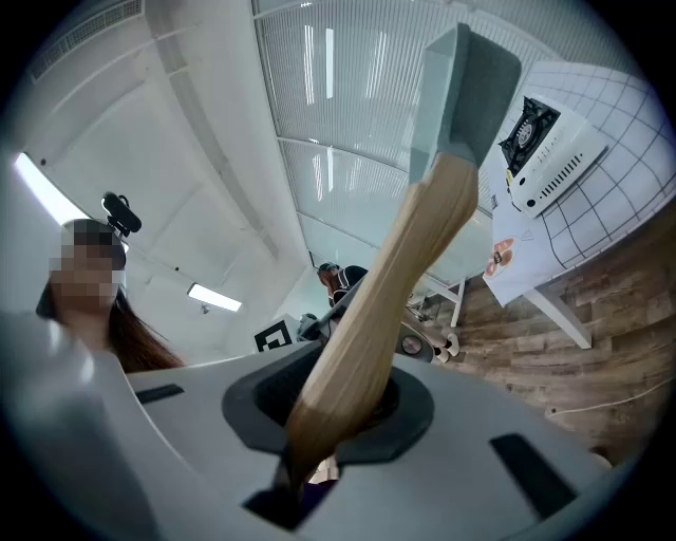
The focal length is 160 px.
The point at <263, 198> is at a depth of two hundred twenty-four centimetres.
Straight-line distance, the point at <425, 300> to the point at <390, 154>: two hundred seventeen centimetres.
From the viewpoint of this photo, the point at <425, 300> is two hundred thirty-four centimetres away.
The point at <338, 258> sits two hundred eighty-one centimetres from the camera.
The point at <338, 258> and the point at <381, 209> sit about one hundred forty-nine centimetres from each other.
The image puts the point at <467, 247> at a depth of one hundred twenty-five centimetres.
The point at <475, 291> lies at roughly one hundred thirty-one centimetres from the camera.
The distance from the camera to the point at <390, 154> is ninety-six centimetres.
